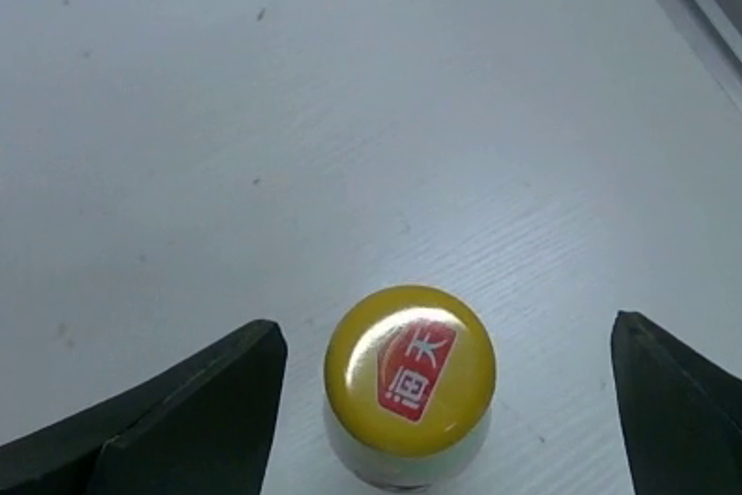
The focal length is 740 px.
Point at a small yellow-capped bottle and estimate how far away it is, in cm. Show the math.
Location: (412, 359)
Edge pixels: (326, 388), (494, 388)
Apparent size = 494 − 326 = 168 px
Actual size ≈ 3.2 cm
Depth = focal length × actual size / apparent size = 740 × 3.2 / 168 = 14.1 cm
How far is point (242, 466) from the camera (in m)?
0.120
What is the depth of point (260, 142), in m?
0.351
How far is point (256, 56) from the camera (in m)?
0.364
